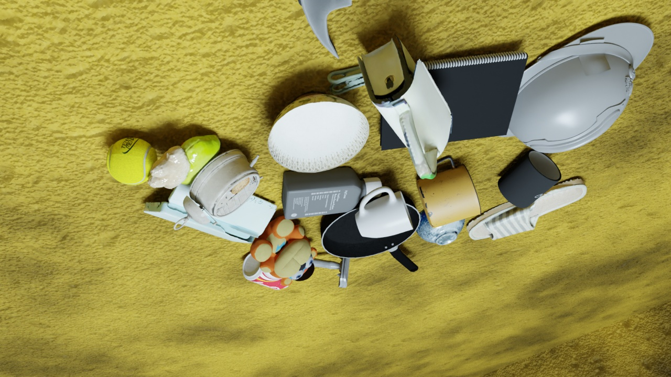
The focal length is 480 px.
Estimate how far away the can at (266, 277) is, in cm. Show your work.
Endpoints: (243, 260), (286, 287)
Real size ≈ 10.7 cm
Size in pixels = sqrt((286 - 243)^2 + (287 - 260)^2) = 51 px
Distance = focal length * real size / size in pixels = 480 * 10.7 / 51 = 100.7 cm
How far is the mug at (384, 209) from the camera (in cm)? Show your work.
Endpoints: (355, 220), (406, 206)
Real size ≈ 9.4 cm
Size in pixels = sqrt((406 - 355)^2 + (220 - 206)^2) = 53 px
Distance = focal length * real size / size in pixels = 480 * 9.4 / 53 = 85.1 cm
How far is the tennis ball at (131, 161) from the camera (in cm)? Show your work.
Endpoints: (106, 160), (157, 159)
Real size ≈ 7.0 cm
Size in pixels = sqrt((157 - 106)^2 + (160 - 159)^2) = 51 px
Distance = focal length * real size / size in pixels = 480 * 7.0 / 51 = 65.9 cm
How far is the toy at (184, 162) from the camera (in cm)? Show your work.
Endpoints: (156, 188), (212, 134)
Real size ≈ 11.0 cm
Size in pixels = sqrt((212 - 156)^2 + (188 - 134)^2) = 78 px
Distance = focal length * real size / size in pixels = 480 * 11.0 / 78 = 67.7 cm
